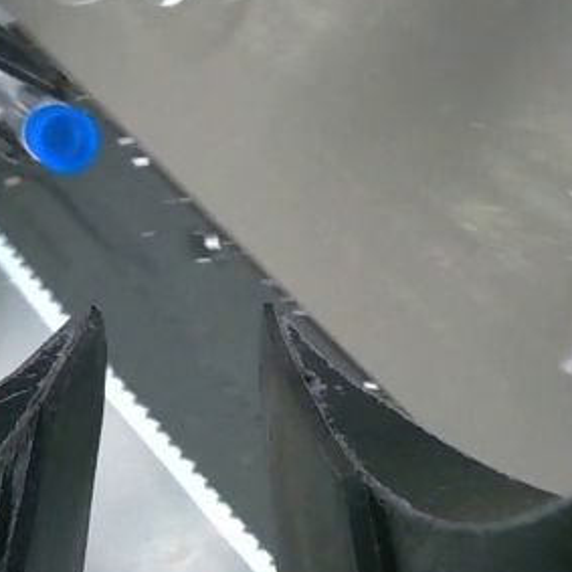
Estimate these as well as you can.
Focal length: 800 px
- Before the grasp: does the blue cap @ (61, 134) fit within a 1.1 in grip aperture?
- Yes.
